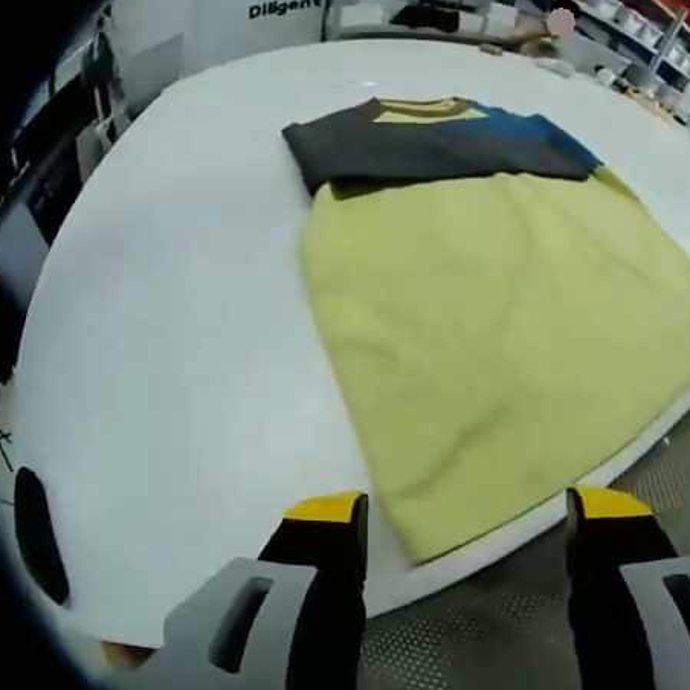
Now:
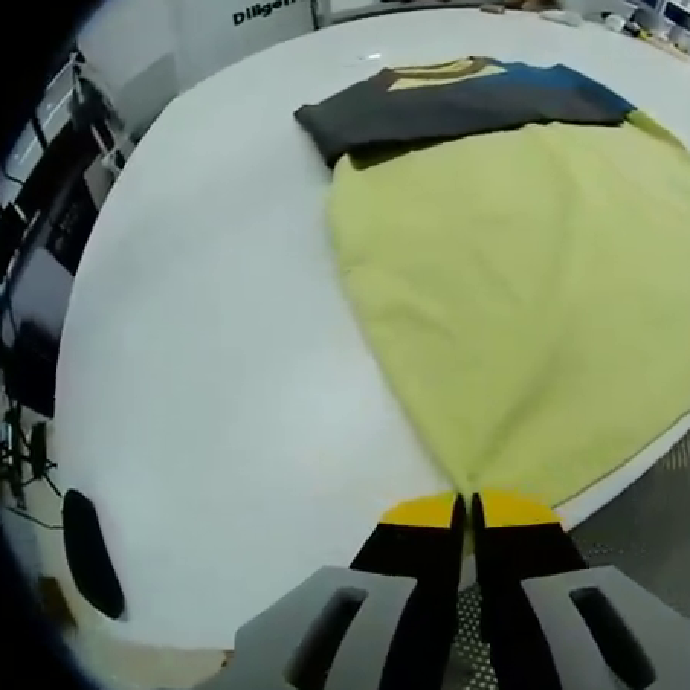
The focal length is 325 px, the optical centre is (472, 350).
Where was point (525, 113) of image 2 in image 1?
[497, 162]
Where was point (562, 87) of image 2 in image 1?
[535, 138]
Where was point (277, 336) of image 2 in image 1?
[237, 338]
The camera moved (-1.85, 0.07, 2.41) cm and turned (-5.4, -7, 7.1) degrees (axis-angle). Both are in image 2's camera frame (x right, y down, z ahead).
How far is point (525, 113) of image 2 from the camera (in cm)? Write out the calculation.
Match in image 1: (497, 162)
Lens distortion: too large to triangulate
Estimated depth ≈ 20.9 cm
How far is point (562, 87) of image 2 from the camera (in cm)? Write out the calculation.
Match in image 1: (535, 138)
Lens distortion: too large to triangulate
Estimated depth ≈ 24.2 cm
